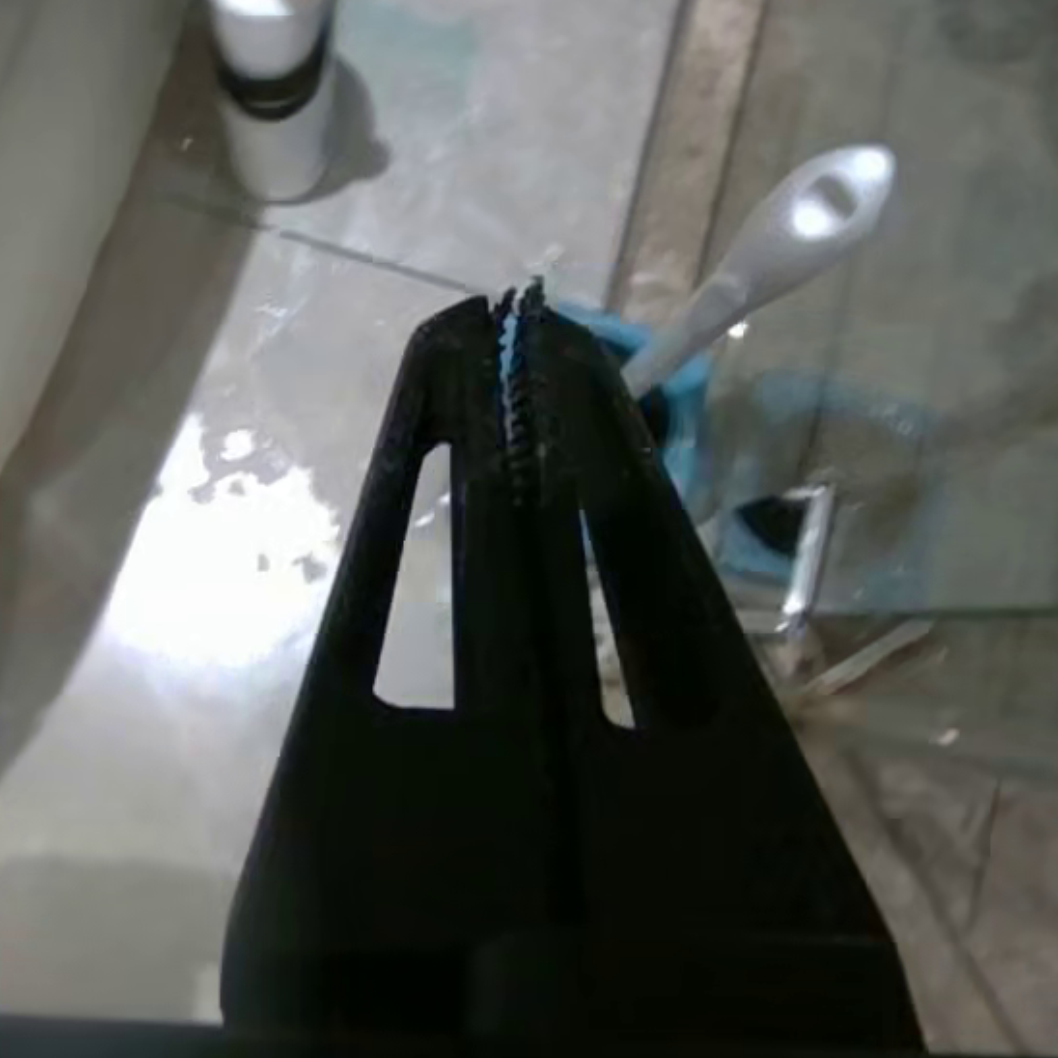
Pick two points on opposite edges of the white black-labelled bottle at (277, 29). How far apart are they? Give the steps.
Physical span ≈ 5.5 cm
Endpoints: (213, 29), (331, 29)
Span in the image = 331 - 213 = 118 px
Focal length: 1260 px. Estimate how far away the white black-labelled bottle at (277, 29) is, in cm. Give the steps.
Depth = focal length × physical span / span in the image = 1260 × 5.5 / 118 = 58.7 cm
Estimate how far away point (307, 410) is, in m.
0.753
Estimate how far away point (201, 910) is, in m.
0.707
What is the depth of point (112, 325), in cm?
75.5
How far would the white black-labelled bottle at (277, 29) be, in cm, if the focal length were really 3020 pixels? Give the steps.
Depth = focal length × physical span / span in the image = 3020 × 5.5 / 118 = 140.8 cm
